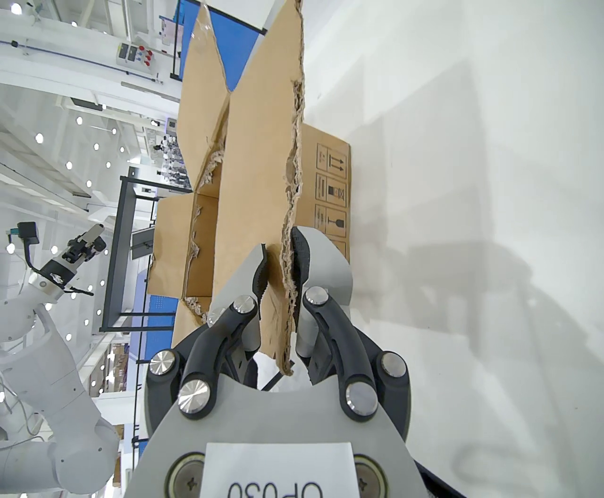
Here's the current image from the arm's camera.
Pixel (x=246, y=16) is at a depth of 2.443 m.
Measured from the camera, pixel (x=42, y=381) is 0.379 m away.
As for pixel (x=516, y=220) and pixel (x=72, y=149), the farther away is pixel (x=72, y=149).
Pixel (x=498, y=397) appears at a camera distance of 0.125 m.
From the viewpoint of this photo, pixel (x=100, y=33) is 2.969 m away.
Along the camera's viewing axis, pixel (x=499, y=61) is 0.137 m out.
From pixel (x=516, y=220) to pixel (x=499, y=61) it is 0.118 m.
